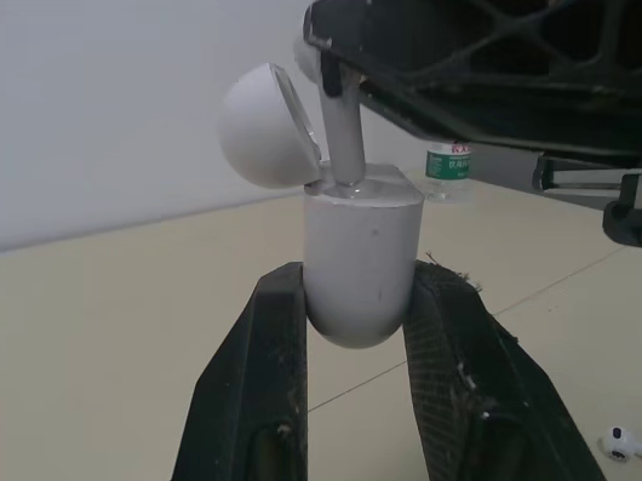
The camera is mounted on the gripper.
From where the picture was taken, the spot at <523, 376> is about 65 mm away.
Measured point to point, the white earbud case at <360, 267> and the spot at <324, 4> are 40 mm apart.
By my estimate, the white earbud case at <360, 267> is 80 mm from the camera.
